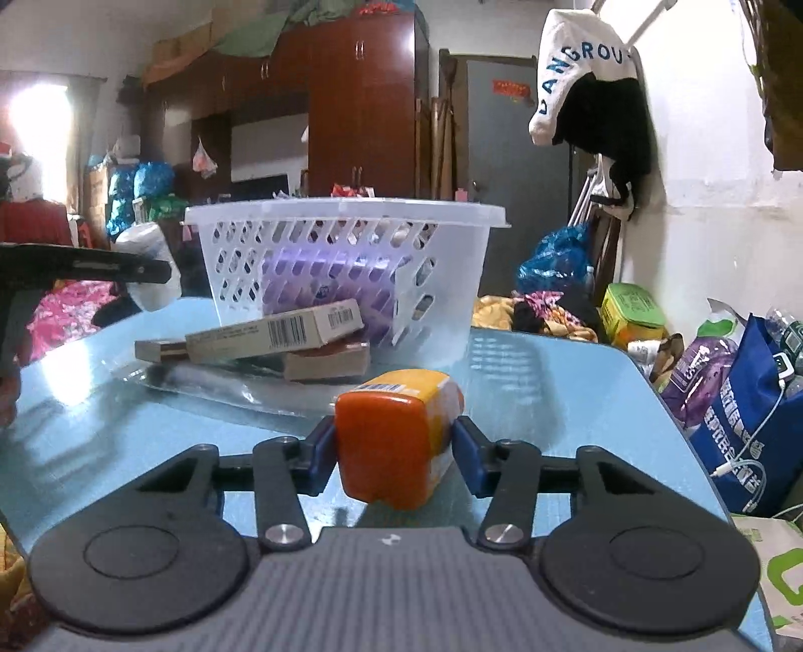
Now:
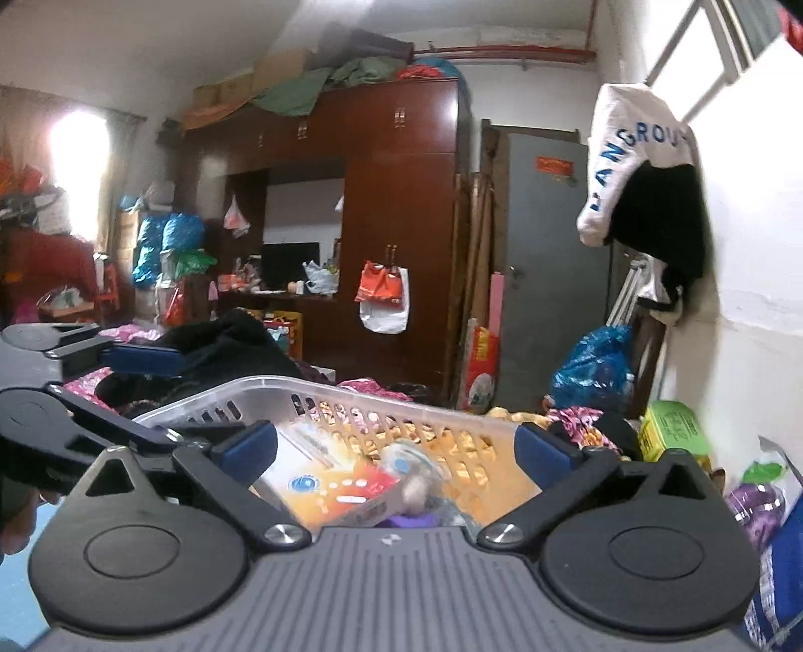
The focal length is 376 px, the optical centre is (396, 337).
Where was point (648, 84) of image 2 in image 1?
[594, 10]
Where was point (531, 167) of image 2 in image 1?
[489, 90]
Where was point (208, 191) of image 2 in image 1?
[174, 139]
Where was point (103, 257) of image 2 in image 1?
[76, 217]
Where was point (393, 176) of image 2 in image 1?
[356, 104]
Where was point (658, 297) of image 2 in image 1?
[609, 193]
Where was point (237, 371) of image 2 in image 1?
hidden
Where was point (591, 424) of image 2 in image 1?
[554, 303]
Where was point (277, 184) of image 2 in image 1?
[242, 124]
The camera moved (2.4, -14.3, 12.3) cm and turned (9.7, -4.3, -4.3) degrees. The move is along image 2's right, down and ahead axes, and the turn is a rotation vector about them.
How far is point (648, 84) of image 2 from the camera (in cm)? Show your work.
In image 1: (594, 10)
Lens distortion: too large to triangulate
Depth ≈ 89.7 cm
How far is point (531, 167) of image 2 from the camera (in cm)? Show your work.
In image 1: (489, 90)
Lens distortion: too large to triangulate
Depth ≈ 229.1 cm
